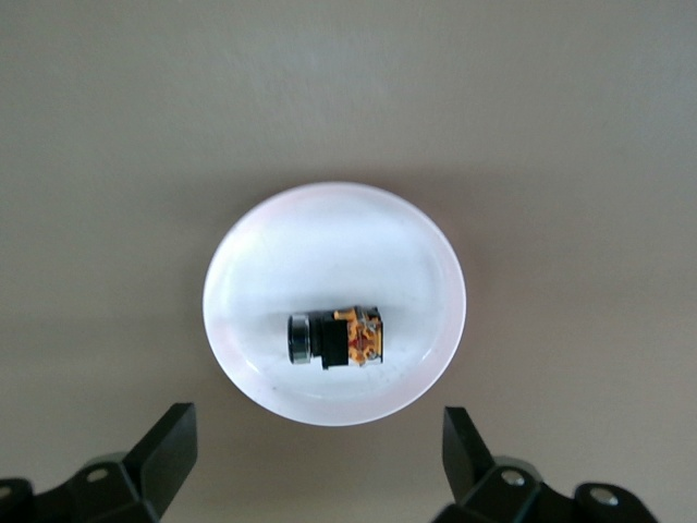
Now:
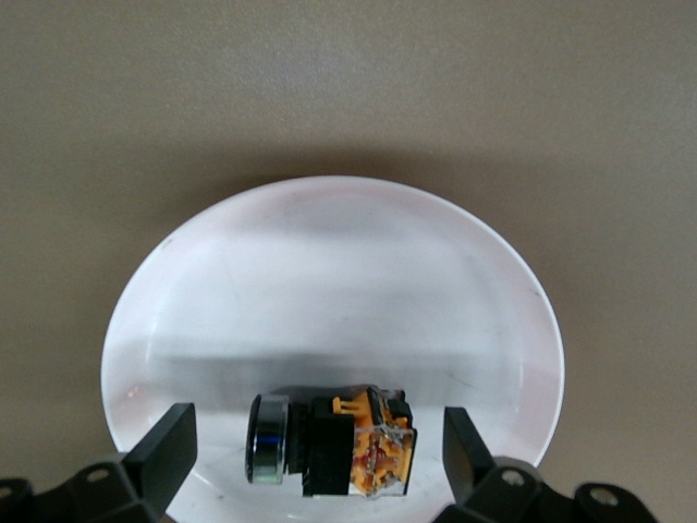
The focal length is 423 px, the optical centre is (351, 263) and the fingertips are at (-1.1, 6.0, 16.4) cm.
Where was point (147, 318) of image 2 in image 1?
[223, 278]
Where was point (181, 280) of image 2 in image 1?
[240, 253]
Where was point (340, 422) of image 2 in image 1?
[338, 322]
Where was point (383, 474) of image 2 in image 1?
[367, 351]
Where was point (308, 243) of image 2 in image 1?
[312, 225]
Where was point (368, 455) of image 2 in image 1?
[357, 340]
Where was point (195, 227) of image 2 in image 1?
[248, 220]
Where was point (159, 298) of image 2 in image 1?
[229, 265]
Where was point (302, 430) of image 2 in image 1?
[318, 330]
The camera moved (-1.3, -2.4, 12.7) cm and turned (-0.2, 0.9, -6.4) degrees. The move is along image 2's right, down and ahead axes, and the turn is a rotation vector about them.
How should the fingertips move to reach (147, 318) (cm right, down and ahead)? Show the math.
Same point in image 1: (223, 278)
Lens distortion: small
With the camera's turn undone = (223, 278) rotated by (0.2, -0.9, 6.4) degrees = (215, 262)
Disparity in x = 215 - 147 = 68 px
Pixels from centre = 215 - 351 = -136 px
Depth = (focal length * move right - pixels from centre * move ahead) / disparity = (423 * (-1.3) - (-136) * 12.7) / 68 = (-549.9 - (-1727.2)) / 68 = 1177.3 / 68 = 17.3 cm
Right of the camera = (x - centre x) * depth / focal length = (147 - 351) * 17.3 / 423 = -8.3 cm
Down from the camera = (y - centre y) * depth / focal length = (318 - 263) * 17.3 / 423 = 2.2 cm
Offset = (right, down, depth) - fingertips = (-8.3, 2.2, 17.3) - (-1.1, 6.0, 16.4) = (-7.2, -3.8, 0.9) cm
Would closing now pinch that exact spot? no
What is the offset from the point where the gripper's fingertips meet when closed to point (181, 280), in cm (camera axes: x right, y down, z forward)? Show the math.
Same point in image 1: (240, 253)
Lens distortion: small
With the camera's turn undone = (240, 253) rotated by (0.2, -0.9, 6.4) degrees = (235, 239)
Disparity in x = 235 - 181 = 54 px
Pixels from centre = 235 - 351 = -116 px
Depth = (focal length * move right - pixels from centre * move ahead) / disparity = (423 * (-1.3) - (-116) * 12.7) / 54 = (-549.9 - (-1473.2)) / 54 = 923.3 / 54 = 17.1 cm
Right of the camera = (x - centre x) * depth / focal length = (181 - 351) * 17.1 / 423 = -6.9 cm
Down from the camera = (y - centre y) * depth / focal length = (280 - 263) * 17.1 / 423 = 0.7 cm
Offset = (right, down, depth) - fingertips = (-6.9, 0.7, 17.1) - (-1.1, 6.0, 16.4) = (-5.8, -5.3, 0.7) cm
Would closing now pinch that exact spot? no
